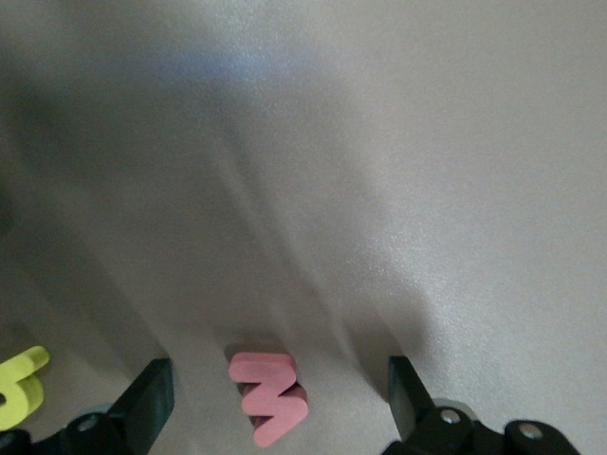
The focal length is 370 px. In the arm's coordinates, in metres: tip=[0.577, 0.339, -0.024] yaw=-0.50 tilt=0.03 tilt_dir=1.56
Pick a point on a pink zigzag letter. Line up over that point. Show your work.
Pink zigzag letter: at (279, 405)
Where the gripper would land: (281, 362)
Error right in the image ≈ 0.001 m
Error up in the image ≈ -0.004 m
Image right, in the arm's axes = (cos(yaw), sin(yaw)) = (cos(-0.50), sin(-0.50)) = (0.878, -0.479)
Image up, in the arm's axes = (-sin(yaw), cos(yaw)) = (0.479, 0.878)
Move = error right × image right + error up × image up = 0.001 × (0.878, -0.479) + (-0.004) × (0.479, 0.878) = (-0.001, -0.004) m
Goal = tip + move = (0.577, 0.339) + (-0.001, -0.004) = (0.576, 0.335) m
Length of the move = √((-0.001)² + (-0.004)²) = 0.004 m
Lined up already (within 0.02 m)? 0.004 < 0.02, so yes
